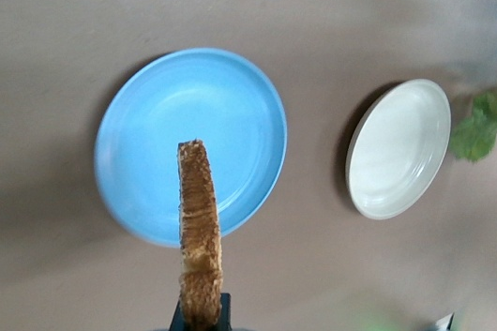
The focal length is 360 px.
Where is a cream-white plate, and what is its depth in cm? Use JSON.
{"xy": [399, 144], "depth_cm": 52.7}
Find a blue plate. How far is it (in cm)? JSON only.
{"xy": [207, 94], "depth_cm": 35.9}
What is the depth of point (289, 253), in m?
0.506
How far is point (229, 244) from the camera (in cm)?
44.9
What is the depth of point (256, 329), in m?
0.530
